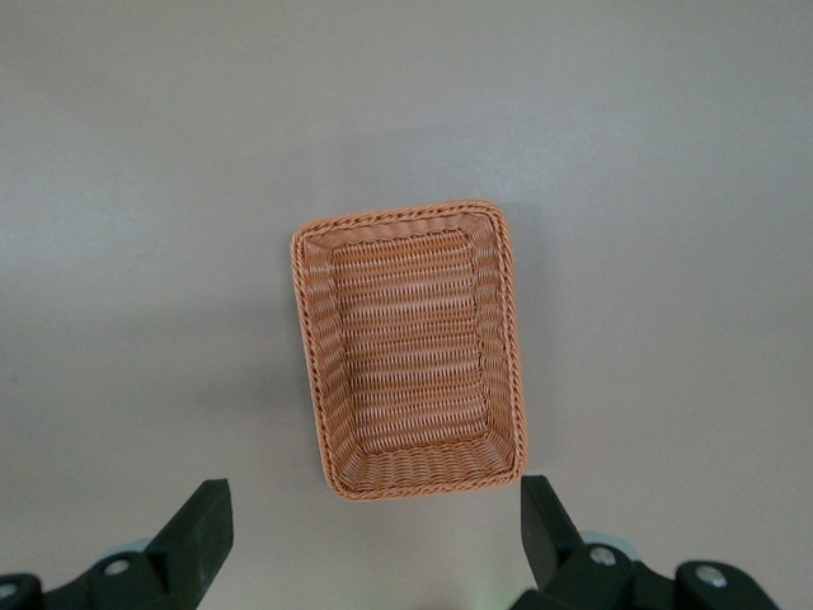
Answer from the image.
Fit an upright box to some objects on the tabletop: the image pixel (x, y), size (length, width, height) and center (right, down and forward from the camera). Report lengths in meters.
brown wicker basket: [408, 315]; [0.338, 0.242, 0.060]; [0.006, 0.060, 0.586] m

